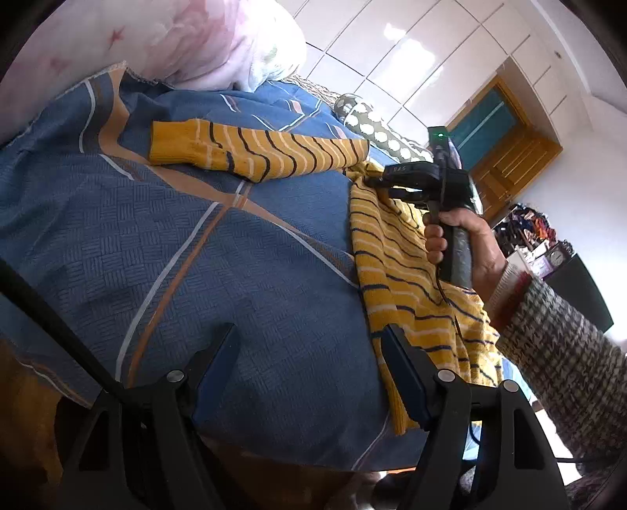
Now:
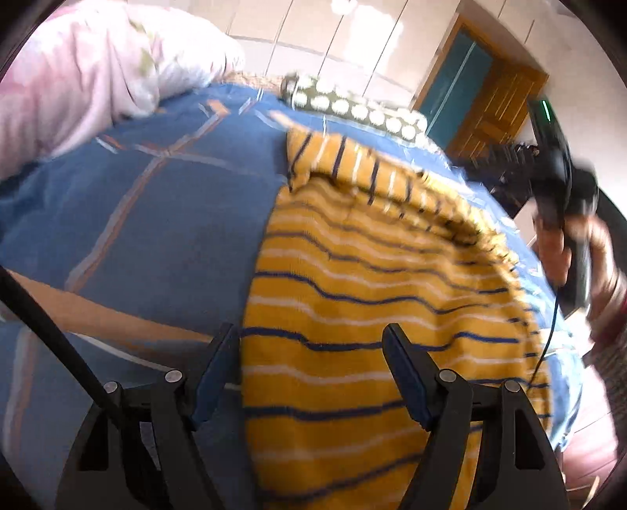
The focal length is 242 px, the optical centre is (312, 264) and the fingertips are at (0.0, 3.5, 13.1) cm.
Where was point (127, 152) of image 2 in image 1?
[246, 117]
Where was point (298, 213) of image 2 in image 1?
[369, 205]
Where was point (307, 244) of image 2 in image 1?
[377, 224]
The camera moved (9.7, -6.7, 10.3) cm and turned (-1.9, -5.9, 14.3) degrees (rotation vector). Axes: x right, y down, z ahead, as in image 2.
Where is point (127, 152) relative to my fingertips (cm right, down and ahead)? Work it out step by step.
Match in image 1: (246, 117)
Lens distortion: too large to triangulate
Depth ≈ 18.9 cm
Right of the camera ≈ -20.5 cm
Down from the camera ≈ -12.5 cm
Offset = (right, down, depth) − fingertips = (-20.5, -12.5, 18.9) − (0.0, 3.5, 13.1) = (-20.5, -16.0, 5.8) cm
Between the fingers? no
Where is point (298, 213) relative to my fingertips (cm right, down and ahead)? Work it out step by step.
Match in image 1: (369, 205)
Lens distortion: small
Without the rotation = (369, 205) rotated by (1.9, 5.9, -14.3) degrees = (378, 179)
Parallax in x = 378 − 298 = 80 px
Pixels from centre = 378 − 312 = 66 px
Depth = (focal length × move right − pixels from centre × move ahead) / parallax = (242 × 9.7 − 66 × 10.3) / 80 = (2347.4 − 679.8) / 80 = 1667.6 / 80 = 20.8 cm
Right of the camera = (x − centre x) × depth / focal length = (298 − 312) × 20.8 / 242 = -1.2 cm
Down from the camera = (y − centre y) × depth / focal length = (213 − 264) × 20.8 / 242 = -4.4 cm
Offset = (right, down, depth) − fingertips = (-1.2, -4.4, 20.8) − (0.0, 3.5, 13.1) = (-1.2, -7.9, 7.7) cm
Between the fingers? no
